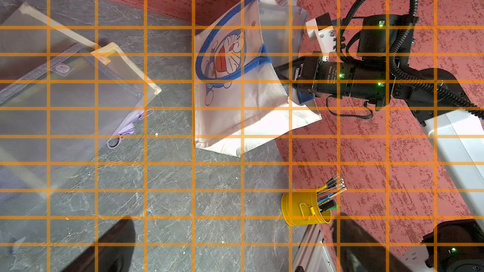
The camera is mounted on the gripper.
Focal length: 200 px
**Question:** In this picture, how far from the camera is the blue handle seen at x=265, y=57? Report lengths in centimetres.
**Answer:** 34.1

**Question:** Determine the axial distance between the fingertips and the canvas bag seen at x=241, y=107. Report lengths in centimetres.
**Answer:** 28.9

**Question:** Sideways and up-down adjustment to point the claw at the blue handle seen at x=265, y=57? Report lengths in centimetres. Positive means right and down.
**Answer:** (5.2, -1.0)

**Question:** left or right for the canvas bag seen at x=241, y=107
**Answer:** right

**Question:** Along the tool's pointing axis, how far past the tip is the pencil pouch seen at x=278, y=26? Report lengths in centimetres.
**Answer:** 43.1

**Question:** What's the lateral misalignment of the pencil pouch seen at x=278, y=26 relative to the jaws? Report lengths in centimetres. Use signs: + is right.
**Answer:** 10.2

